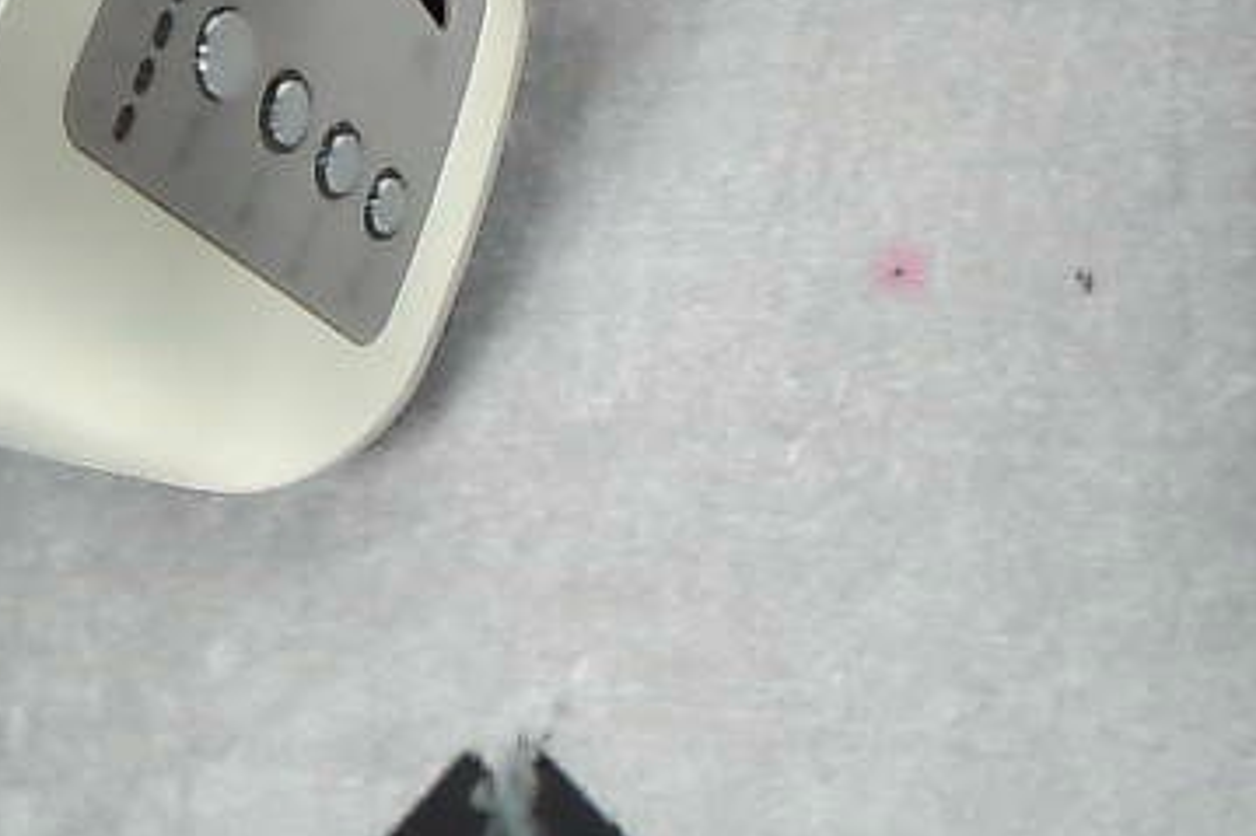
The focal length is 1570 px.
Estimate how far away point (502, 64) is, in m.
0.341
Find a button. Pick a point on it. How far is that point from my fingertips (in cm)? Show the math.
Where the fingertips would meet: pixel (529, 781), depth ~ 13.4 cm
Button: pixel (225, 57), depth ~ 25.1 cm
Forward = object depth - fingertip depth = 25.1 - 13.4 = 11.7 cm
Right of the fingertips ~ -4.8 cm
Down from the fingertips ~ -9.3 cm
Distance = sqrt(forward**2 + right**2 + down**2) = sqrt(11.7**2 + (-4.8)**2 + (-9.3)**2) = 15.7 cm
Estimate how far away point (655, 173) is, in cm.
35.9
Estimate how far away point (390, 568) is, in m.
0.361
